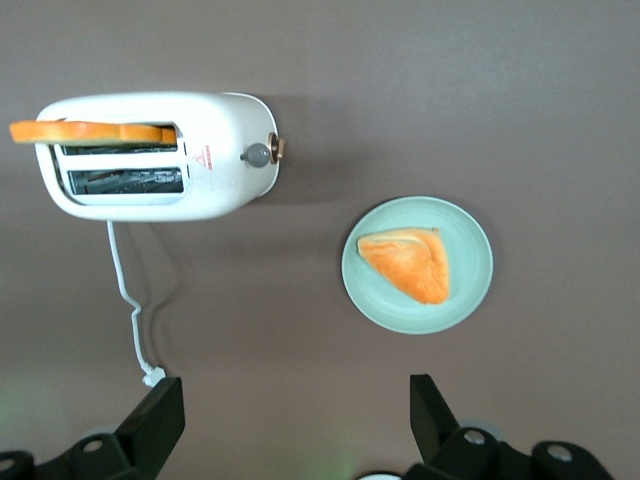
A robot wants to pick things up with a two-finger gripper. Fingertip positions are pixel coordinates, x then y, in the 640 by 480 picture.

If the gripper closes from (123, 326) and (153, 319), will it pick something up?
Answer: Yes

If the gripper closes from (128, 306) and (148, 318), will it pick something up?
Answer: Yes

